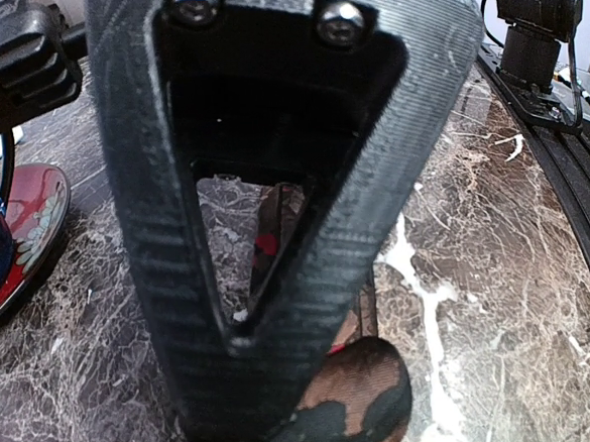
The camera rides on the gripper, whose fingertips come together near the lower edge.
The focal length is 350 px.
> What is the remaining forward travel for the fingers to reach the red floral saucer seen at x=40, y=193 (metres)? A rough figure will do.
About 0.12 metres along the axis.
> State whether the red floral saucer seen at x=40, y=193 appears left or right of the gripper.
Easy: left.
